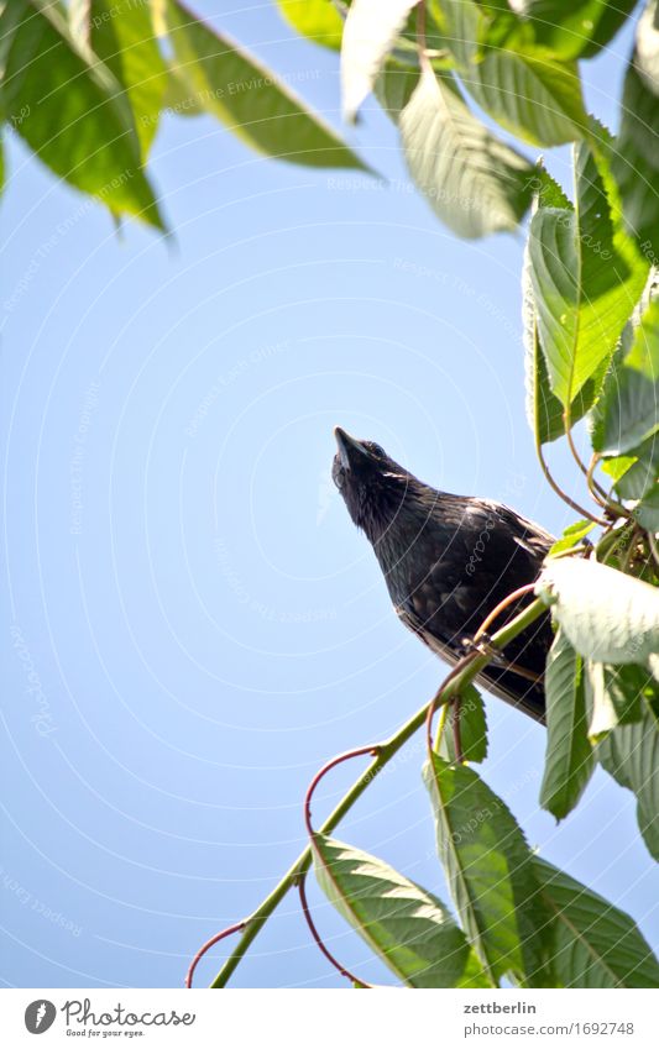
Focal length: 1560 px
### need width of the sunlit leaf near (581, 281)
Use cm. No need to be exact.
5

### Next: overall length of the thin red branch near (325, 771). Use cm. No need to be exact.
5

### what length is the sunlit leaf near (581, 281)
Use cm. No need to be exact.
11

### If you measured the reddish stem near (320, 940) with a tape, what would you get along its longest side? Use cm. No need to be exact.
6

